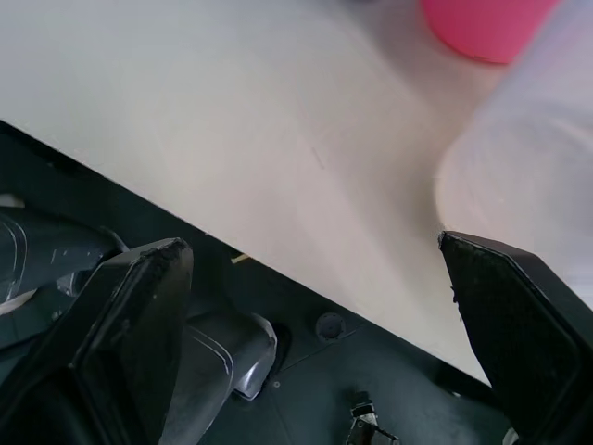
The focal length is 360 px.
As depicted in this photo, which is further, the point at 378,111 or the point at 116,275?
the point at 378,111

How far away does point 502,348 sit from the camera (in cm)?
7.2

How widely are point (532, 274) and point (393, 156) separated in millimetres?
122

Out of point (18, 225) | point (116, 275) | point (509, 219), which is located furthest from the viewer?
point (18, 225)

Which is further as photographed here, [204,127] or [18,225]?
[18,225]

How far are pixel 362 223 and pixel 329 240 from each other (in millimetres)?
19

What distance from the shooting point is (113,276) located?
0.069 meters

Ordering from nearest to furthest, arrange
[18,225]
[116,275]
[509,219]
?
[116,275]
[509,219]
[18,225]

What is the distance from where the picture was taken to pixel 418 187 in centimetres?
17.6

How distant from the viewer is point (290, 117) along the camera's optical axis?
0.629 ft

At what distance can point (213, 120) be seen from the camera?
196 mm

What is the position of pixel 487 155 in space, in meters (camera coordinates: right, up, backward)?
(0.092, 0.031, -0.177)

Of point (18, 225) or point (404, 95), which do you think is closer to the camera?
point (404, 95)

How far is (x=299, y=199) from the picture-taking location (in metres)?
0.185

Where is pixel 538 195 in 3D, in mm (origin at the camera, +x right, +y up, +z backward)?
(113, 11, -170)

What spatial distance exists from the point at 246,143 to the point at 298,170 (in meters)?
0.031

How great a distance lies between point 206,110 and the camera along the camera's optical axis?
197 millimetres

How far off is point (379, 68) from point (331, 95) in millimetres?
30

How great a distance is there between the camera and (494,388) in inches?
3.01

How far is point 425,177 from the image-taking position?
0.177 meters

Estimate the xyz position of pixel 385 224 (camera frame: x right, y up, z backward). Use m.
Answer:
(0.041, -0.002, -0.173)

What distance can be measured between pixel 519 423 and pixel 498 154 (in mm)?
140

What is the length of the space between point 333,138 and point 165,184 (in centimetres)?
9.2
